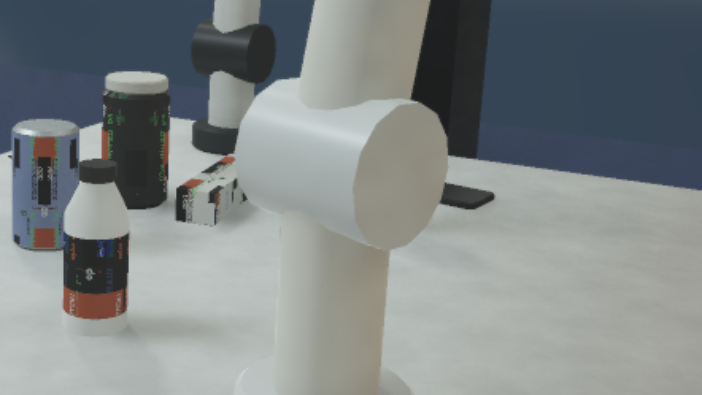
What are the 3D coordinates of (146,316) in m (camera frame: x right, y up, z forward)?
(-0.172, -0.101, 0.902)

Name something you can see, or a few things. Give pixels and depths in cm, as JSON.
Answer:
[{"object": "jar", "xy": [137, 135], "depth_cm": 117.0}, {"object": "box", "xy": [210, 194], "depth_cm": 115.2}]

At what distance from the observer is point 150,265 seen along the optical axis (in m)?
1.023

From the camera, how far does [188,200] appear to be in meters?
1.159

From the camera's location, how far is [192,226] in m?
1.156

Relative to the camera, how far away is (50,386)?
76.1cm

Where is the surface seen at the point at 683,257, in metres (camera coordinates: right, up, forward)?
(0.345, -0.062, 1.184)

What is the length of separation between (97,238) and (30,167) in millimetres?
219

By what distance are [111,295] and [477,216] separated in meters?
0.547

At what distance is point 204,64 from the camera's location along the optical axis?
4.835ft

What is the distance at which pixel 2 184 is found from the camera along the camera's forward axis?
1255mm

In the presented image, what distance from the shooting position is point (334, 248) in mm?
662

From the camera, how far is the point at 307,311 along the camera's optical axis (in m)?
0.676
